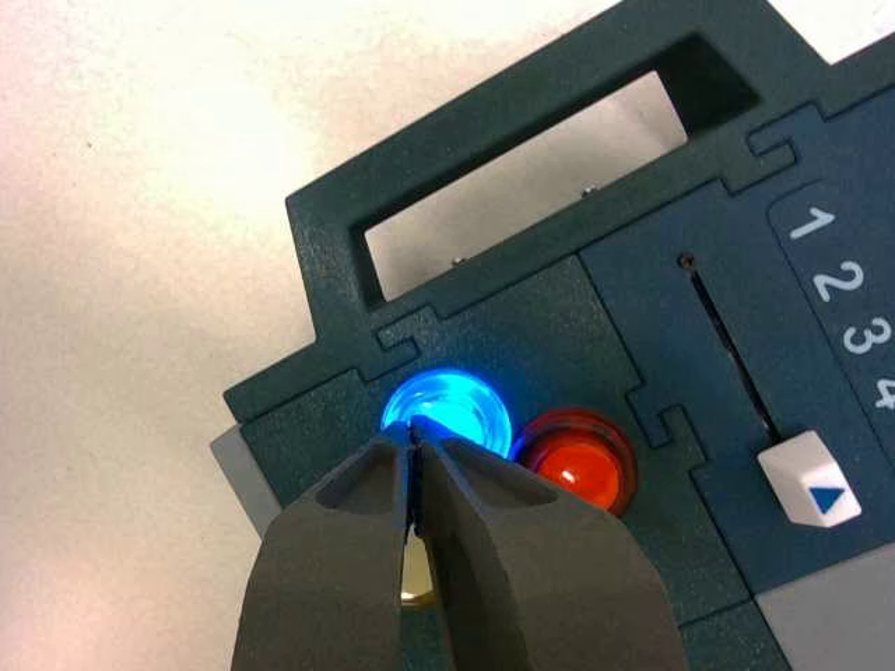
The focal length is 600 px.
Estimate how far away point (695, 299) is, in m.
0.143
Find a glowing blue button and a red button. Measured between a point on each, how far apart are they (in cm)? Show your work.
Glowing blue button: at (449, 407), depth ≈ 14.6 cm
Red button: at (582, 460), depth ≈ 14.3 cm
Offset in the image plane ≈ 3.4 cm
Depth offset = 14.6 − 14.3 = 0.3 cm
Total distance = √(offset in the image plane² + depth offset²) = √(3.4² + 0.3²) = 3.4 cm
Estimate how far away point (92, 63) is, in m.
0.243
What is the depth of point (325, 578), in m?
0.071
